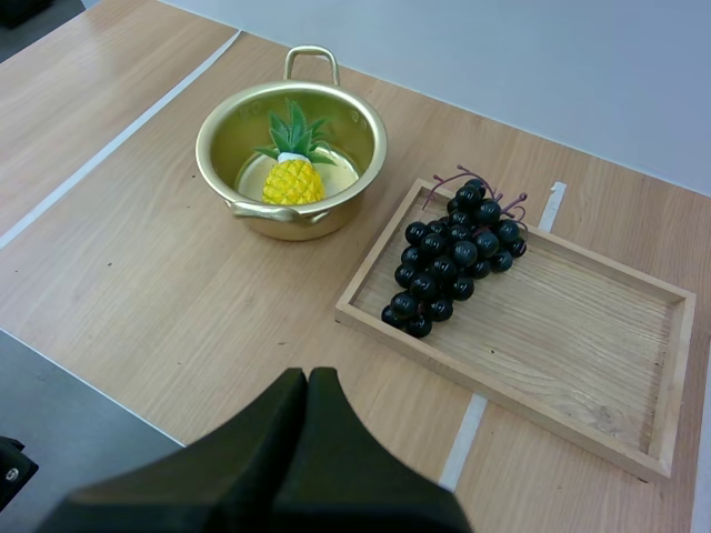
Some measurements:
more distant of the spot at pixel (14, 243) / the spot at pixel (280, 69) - The spot at pixel (280, 69).
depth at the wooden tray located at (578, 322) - 0.364 meters.
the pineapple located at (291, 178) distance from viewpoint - 0.371 meters.
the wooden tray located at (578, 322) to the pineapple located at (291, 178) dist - 0.273 meters.
